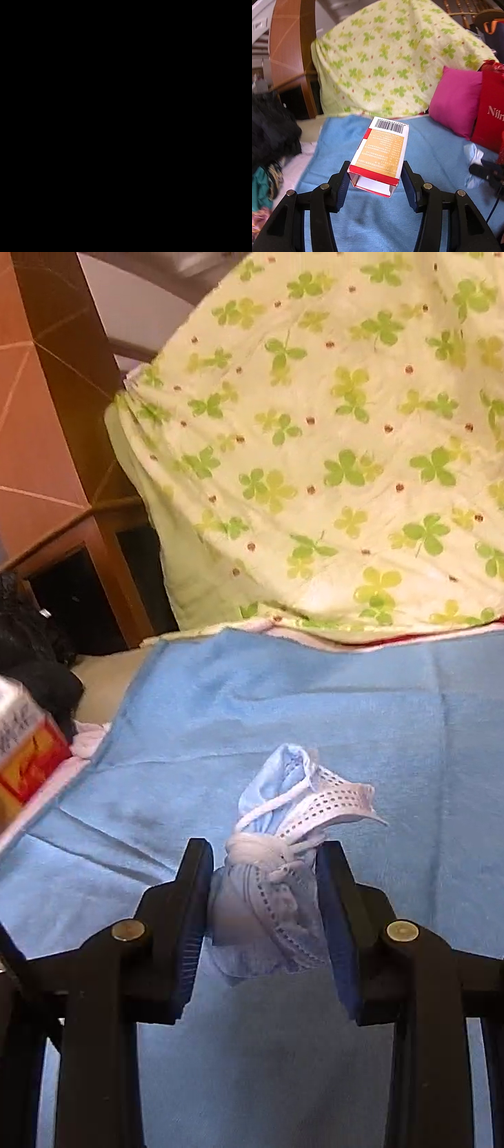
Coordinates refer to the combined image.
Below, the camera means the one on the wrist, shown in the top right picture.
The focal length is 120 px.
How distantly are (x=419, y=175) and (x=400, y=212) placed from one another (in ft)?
0.720

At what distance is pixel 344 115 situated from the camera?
2.366 feet

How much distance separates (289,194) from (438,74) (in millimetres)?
935

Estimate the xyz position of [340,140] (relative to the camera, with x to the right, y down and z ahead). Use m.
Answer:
(-0.193, 0.072, 0.579)

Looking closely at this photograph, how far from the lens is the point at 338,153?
1.615 feet

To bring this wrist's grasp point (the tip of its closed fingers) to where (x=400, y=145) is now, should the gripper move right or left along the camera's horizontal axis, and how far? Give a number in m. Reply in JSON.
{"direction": "right", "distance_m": 0.026}

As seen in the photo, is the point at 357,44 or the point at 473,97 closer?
the point at 473,97

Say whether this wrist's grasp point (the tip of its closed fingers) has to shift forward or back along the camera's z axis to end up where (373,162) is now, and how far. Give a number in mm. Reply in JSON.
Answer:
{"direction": "back", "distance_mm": 29}

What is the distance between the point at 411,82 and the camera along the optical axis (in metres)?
0.925

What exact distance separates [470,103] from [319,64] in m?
1.093

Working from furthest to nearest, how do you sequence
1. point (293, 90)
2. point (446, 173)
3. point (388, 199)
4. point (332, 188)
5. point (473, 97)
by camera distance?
point (293, 90), point (473, 97), point (446, 173), point (388, 199), point (332, 188)

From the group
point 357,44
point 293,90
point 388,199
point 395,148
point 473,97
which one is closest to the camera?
point 395,148

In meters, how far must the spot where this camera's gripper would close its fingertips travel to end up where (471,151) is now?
0.169

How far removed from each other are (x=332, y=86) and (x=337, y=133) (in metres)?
0.540

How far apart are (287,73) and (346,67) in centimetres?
51.5

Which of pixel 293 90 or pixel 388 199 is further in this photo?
pixel 293 90

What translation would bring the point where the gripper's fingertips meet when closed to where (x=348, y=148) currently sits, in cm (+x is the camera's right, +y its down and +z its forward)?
(-13.0, 6.0, 39.1)

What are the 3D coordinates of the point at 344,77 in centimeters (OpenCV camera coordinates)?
(-26.6, -39.1, 86.6)

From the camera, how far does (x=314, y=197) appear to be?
0.060m

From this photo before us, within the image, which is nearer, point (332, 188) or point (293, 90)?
point (332, 188)

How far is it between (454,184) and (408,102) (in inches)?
28.07

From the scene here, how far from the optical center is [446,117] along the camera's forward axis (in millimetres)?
548

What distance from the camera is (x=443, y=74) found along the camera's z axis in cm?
62.7

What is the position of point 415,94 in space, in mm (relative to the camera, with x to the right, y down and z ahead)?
(298, -258, 907)

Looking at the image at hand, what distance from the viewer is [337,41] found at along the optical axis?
2.680 ft

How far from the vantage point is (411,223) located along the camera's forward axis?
196 mm

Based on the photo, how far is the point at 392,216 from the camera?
222 millimetres
